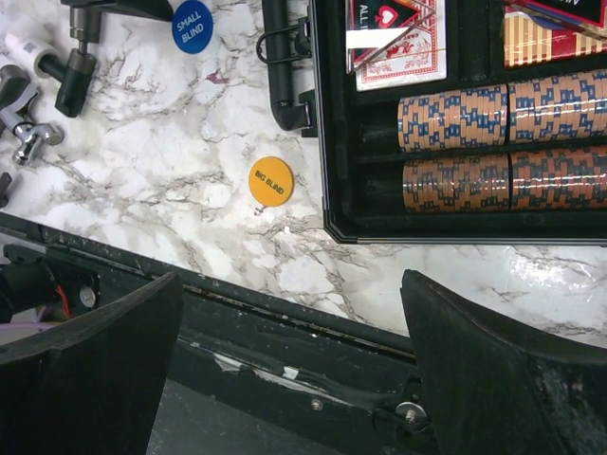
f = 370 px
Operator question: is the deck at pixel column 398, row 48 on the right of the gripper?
yes
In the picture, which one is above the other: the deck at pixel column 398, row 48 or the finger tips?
the deck at pixel column 398, row 48
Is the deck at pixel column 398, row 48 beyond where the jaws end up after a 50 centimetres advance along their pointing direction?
no
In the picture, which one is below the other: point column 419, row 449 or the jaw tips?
point column 419, row 449
